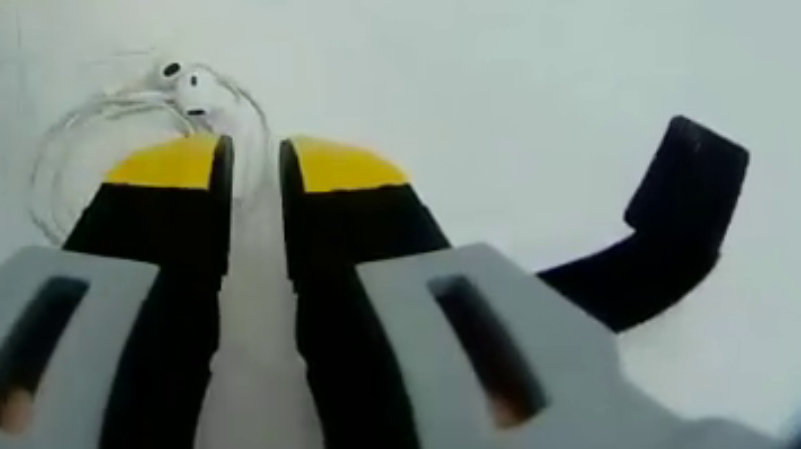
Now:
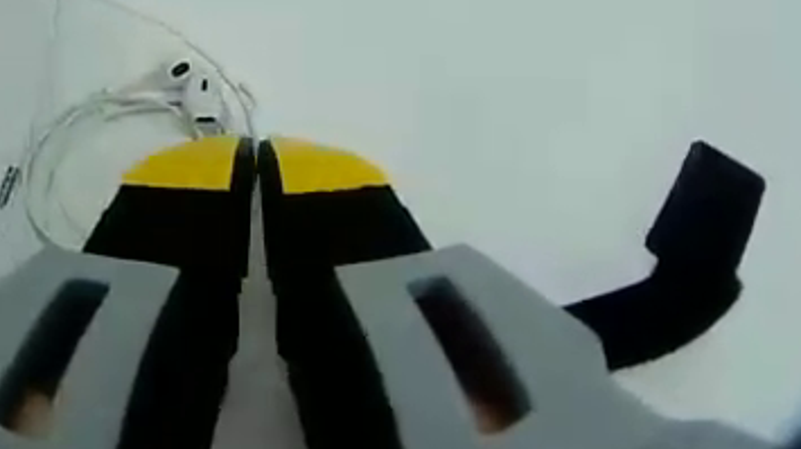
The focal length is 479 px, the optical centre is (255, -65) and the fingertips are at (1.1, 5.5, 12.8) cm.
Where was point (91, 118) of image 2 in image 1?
[92, 119]
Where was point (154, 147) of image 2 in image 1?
[138, 145]
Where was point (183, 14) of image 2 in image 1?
[182, 19]
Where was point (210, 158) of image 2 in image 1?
[191, 156]
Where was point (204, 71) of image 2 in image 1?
[193, 69]
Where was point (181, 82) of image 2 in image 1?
[173, 81]
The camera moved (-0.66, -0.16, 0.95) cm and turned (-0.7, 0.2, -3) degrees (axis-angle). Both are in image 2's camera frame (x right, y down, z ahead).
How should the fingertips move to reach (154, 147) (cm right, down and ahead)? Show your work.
Same point in image 1: (138, 145)
Lens distortion: too large to triangulate
Depth by eye: about 14.2 cm
Right of the camera: about -3.3 cm
Down from the camera: about 6.9 cm
Offset = (right, down, depth) - fingertips = (-3.3, 6.9, 14.2) - (1.1, 5.5, 12.8) = (-4.4, 1.4, 1.4) cm
Would the fingertips close on that exact spot? maybe
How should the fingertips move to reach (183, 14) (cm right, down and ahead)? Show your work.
Same point in image 1: (182, 19)
Lens distortion: small
Corrected for the turn = (182, 19) rotated by (0.7, -0.2, 3) degrees = (176, 9)
Disparity in x = 176 - 183 = -7 px, too small to triangulate
Depth by eye: about 20.5 cm
Right of the camera = (x - centre x) * depth / focal length = (183 - 255) * 20.5 / 479 = -3.1 cm
Down from the camera = (y - centre y) * depth / focal length = (14 - (-65)) * 20.5 / 479 = 3.4 cm
Offset = (right, down, depth) - fingertips = (-3.1, 3.4, 20.5) - (1.1, 5.5, 12.8) = (-4.2, -2.1, 7.7) cm
Would the fingertips close on that exact spot? no
